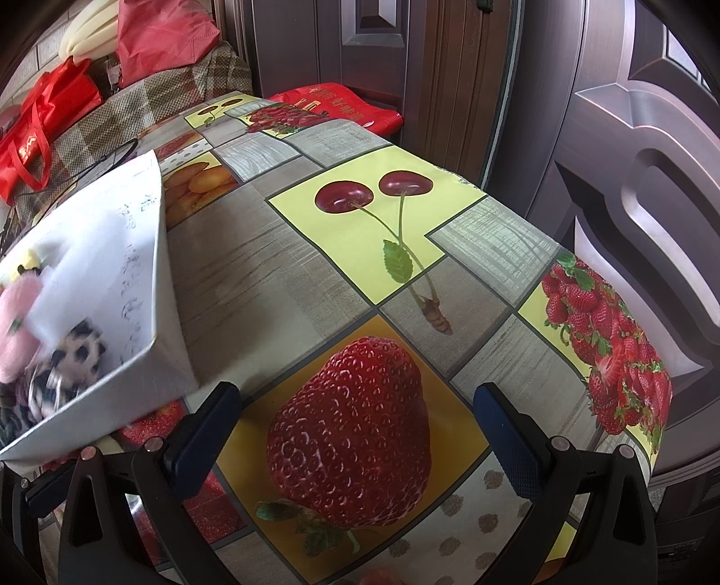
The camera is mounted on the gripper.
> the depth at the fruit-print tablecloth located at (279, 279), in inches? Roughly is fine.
5 in
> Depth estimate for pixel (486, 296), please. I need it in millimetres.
125 mm
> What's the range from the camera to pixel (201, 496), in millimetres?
78 mm
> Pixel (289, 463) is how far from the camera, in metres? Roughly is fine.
0.09 m
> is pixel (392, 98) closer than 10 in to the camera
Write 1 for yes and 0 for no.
0
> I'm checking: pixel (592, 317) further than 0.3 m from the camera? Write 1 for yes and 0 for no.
0
